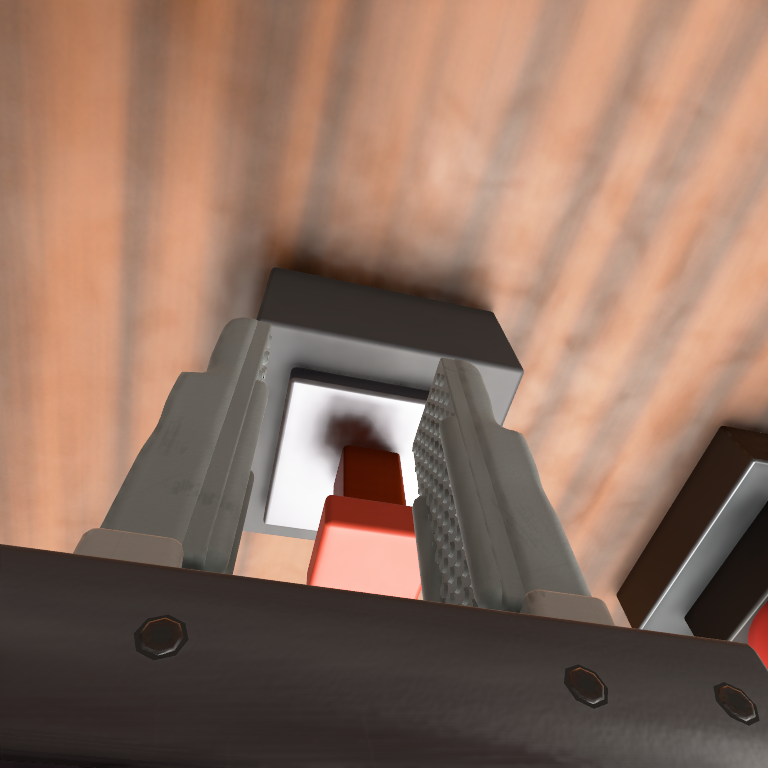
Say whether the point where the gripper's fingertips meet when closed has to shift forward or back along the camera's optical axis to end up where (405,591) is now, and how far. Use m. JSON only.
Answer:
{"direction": "forward", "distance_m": 0.040}

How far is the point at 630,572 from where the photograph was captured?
1.186ft

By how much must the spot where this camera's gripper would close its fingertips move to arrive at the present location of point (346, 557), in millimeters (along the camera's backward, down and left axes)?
(-31, 52, 2)

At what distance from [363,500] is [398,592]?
0.107 feet

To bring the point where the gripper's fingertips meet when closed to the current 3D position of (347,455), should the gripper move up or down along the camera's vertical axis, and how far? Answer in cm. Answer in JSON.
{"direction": "down", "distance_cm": 2.5}

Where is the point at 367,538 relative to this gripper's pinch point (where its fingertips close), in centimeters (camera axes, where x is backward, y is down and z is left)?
(-2.7, 4.5, -0.5)

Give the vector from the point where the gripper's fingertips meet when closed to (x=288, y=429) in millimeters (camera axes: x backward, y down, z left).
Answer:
(-66, 16, 25)

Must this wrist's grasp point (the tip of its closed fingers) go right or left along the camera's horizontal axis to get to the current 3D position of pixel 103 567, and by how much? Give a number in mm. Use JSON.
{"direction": "left", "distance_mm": 19}

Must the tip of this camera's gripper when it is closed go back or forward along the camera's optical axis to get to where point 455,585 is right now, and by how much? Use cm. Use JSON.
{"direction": "back", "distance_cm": 4.8}

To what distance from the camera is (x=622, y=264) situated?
264 millimetres

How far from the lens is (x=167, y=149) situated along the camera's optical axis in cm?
23.0

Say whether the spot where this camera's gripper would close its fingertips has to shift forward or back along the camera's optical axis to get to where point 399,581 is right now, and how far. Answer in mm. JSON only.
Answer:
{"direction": "forward", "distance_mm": 38}

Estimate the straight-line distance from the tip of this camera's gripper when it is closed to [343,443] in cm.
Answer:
7.4

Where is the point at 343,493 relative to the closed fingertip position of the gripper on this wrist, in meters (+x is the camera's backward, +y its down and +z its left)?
(-0.049, 0.036, 0.004)

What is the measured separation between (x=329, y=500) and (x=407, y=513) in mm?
25

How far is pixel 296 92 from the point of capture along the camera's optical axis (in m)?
0.222

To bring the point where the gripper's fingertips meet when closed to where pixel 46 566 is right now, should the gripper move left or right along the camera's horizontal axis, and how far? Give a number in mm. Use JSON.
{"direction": "left", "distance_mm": 24}

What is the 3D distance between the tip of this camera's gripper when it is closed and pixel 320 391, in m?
0.060

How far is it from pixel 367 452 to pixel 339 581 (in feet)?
0.166

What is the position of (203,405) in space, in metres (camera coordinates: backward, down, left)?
(-0.106, 0.004, 0.032)
